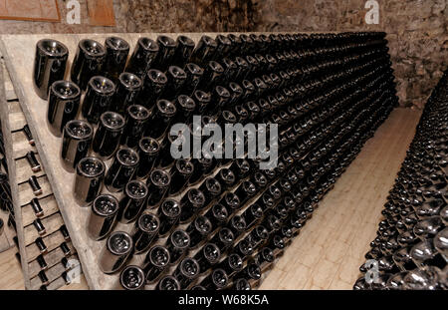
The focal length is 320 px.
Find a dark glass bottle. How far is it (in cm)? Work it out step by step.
Position in the image: (49, 65)
Edge pixels: (40, 97), (55, 40)
Size in the image = sqrt((55 - 40)^2 + (97 - 40)^2) = 59 px
Actual size ≈ 17.0 cm
Distance from the camera = focal length * actual size / size in the image = 320 * 17.0 / 59 = 92.2 cm
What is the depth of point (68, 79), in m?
0.980
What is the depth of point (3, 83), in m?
0.975
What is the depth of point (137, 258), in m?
1.071
